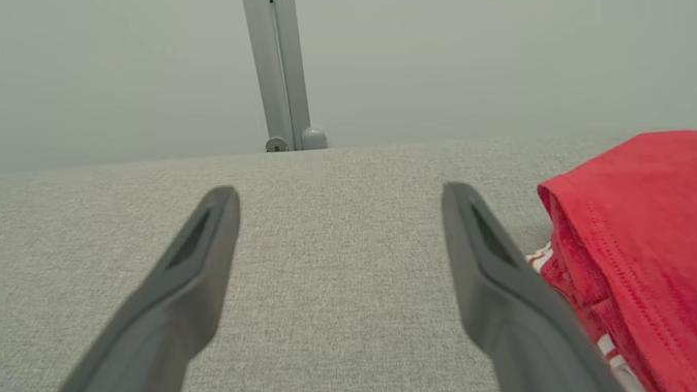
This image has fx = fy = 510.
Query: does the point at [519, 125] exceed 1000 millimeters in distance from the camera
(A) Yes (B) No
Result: B
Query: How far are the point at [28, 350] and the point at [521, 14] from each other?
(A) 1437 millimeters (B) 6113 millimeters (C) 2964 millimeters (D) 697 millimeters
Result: D
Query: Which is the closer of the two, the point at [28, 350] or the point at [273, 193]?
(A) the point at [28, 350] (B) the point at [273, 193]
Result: A
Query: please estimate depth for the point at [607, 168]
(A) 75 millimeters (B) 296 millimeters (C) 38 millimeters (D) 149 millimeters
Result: B
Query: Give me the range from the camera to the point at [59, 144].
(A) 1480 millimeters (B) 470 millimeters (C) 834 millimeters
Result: C
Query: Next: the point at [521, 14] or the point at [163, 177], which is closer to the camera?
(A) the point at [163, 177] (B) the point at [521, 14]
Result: A
